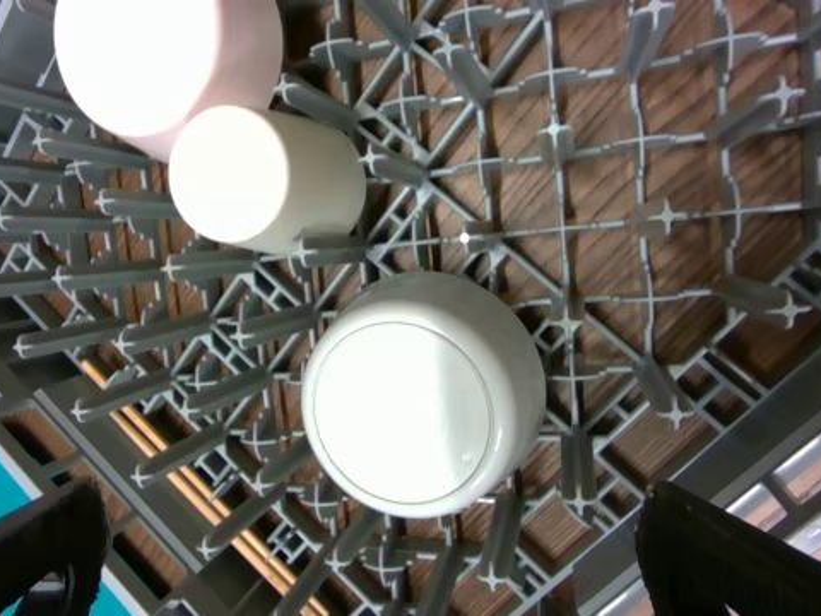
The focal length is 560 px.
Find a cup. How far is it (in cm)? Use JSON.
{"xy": [262, 171], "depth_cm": 22.7}
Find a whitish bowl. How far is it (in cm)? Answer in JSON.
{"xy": [416, 394], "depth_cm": 23.6}
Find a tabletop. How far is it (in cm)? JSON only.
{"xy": [691, 177], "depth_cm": 27.1}
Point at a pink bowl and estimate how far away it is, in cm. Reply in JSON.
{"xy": [161, 62], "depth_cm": 25.9}
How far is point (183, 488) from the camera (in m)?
0.37
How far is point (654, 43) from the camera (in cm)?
22.0
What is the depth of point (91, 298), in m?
0.40
